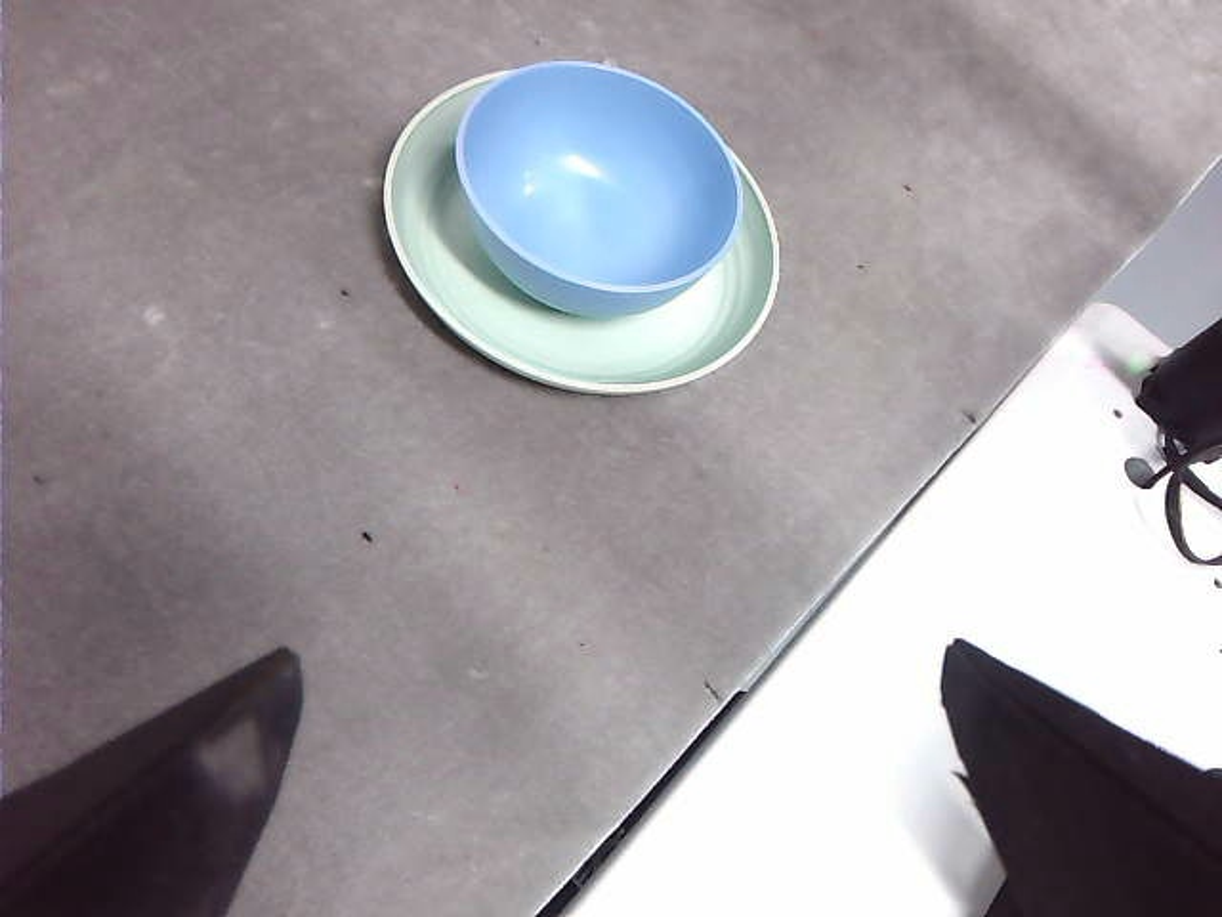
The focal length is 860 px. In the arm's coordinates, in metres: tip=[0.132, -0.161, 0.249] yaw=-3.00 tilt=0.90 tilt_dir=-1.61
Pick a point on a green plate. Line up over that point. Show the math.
Green plate: at (669, 344)
Going straight down, the gripper lands at: (491, 851)
Gap right in the picture: about 0.069 m
Gap up in the picture: about 0.231 m
Picture right, in the arm's axes = (cos(yaw), sin(yaw)) = (cos(-3.00), sin(-3.00)) = (-0.990, -0.141)
Picture up, in the arm's axes = (-sin(yaw), cos(yaw)) = (0.141, -0.990)
Move = gap right * picture right + gap up * picture up = 0.069 * (-0.990, -0.141) + 0.231 * (0.141, -0.990) = (-0.036, -0.238) m
Target = tip + move = (0.132, -0.161) + (-0.036, -0.238) = (0.096, -0.399) m
Distance to move = sqrt((-0.036)^2 + (-0.238)^2) = 0.241 m
Lined up before moving (within 0.02 m)? 0.241 >= 0.02, so no
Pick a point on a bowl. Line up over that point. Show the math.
Bowl: at (604, 191)
Going straight down, the gripper lands at: (491, 851)
Gap right in the picture: about 0.033 m
Gap up in the picture: about 0.314 m
Picture right, in the arm's axes = (cos(yaw), sin(yaw)) = (cos(-3.00), sin(-3.00)) = (-0.990, -0.141)
Picture up, in the arm's axes = (-sin(yaw), cos(yaw)) = (0.141, -0.990)
Move = gap right * picture right + gap up * picture up = 0.033 * (-0.990, -0.141) + 0.314 * (0.141, -0.990) = (0.012, -0.316) m
Target = tip + move = (0.132, -0.161) + (0.012, -0.316) = (0.144, -0.477) m
Distance to move = sqrt(0.012^2 + (-0.316)^2) = 0.316 m
Lined up before moving (within 0.02 m)? 0.316 >= 0.02, so no
